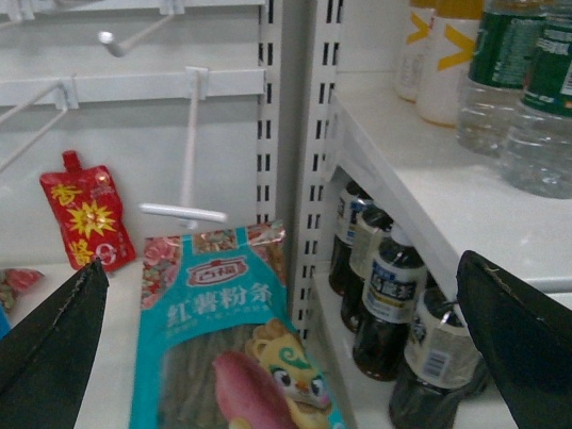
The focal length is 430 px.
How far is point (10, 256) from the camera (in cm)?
60.8
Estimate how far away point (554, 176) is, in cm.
30.2
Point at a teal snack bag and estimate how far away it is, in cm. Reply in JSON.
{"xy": [225, 364], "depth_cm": 41.0}
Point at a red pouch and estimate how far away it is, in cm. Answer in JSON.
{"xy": [83, 197], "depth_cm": 55.9}
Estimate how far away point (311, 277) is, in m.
0.690
